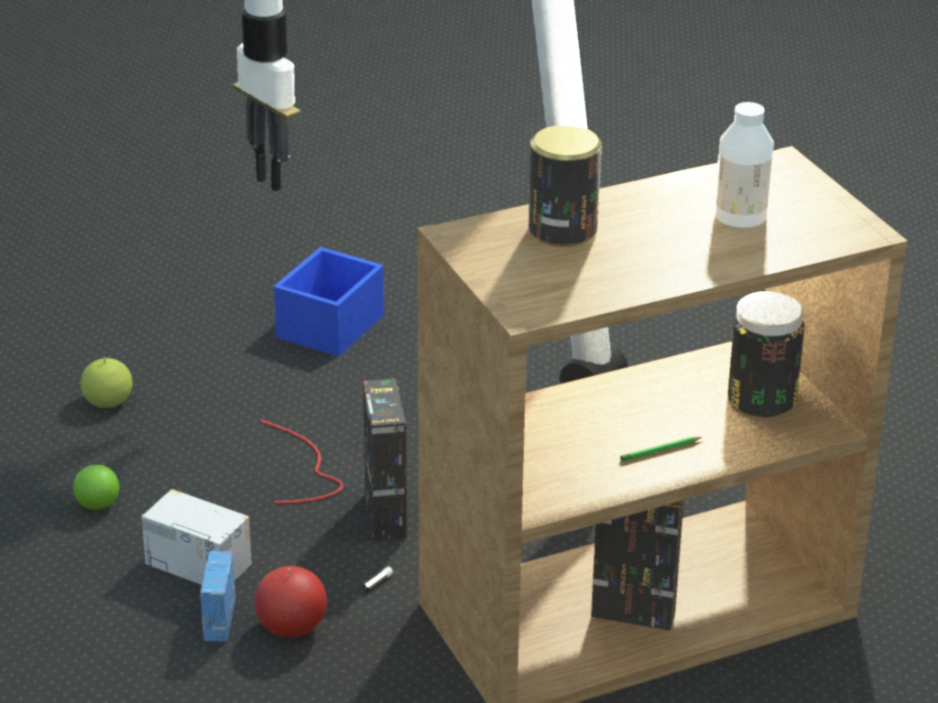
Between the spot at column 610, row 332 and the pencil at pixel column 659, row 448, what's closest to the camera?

The pencil at pixel column 659, row 448 is in front.

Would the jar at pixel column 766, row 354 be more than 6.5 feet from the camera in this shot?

yes

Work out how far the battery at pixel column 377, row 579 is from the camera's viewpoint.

Its depth is about 8.8 feet.

